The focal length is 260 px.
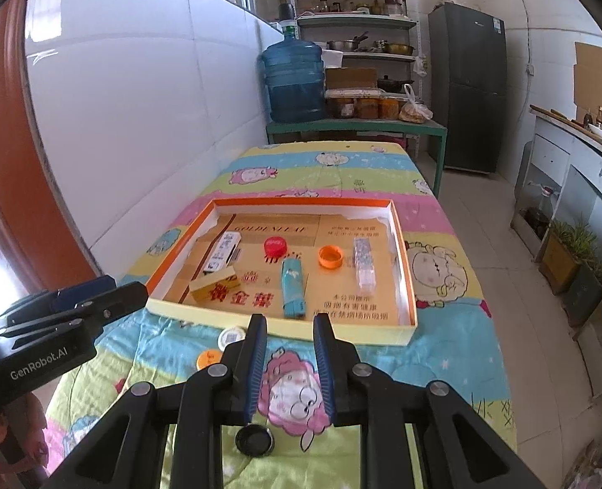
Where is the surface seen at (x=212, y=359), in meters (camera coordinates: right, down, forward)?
(-0.082, 0.107, 0.211)

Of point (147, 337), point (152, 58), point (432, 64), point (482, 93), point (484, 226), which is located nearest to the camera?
point (147, 337)

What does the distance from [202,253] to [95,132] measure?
0.826ft

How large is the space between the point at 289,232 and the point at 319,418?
0.851ft

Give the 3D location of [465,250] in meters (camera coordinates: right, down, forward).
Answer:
(0.821, 0.021, 1.082)

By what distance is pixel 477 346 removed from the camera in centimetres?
20.0

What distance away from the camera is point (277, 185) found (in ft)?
1.704

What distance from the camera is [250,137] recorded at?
2.819 feet

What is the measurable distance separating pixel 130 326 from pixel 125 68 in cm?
40.3

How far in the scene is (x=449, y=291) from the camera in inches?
10.31

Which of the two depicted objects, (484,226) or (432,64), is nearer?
(484,226)

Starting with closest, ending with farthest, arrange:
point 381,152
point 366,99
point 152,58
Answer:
point 152,58 → point 381,152 → point 366,99

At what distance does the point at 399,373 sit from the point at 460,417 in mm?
172

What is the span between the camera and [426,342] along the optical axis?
21.6 centimetres

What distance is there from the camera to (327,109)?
1049 mm

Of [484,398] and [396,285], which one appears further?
[396,285]

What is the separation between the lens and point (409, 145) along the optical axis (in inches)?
78.70

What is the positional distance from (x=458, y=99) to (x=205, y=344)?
2.186m

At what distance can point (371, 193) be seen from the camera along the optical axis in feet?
1.524

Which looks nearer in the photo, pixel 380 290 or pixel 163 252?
pixel 380 290

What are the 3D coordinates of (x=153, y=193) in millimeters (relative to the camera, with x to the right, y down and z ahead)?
(-265, -95, 401)

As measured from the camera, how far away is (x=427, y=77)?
1.635 meters

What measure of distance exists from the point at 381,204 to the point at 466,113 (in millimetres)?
1920
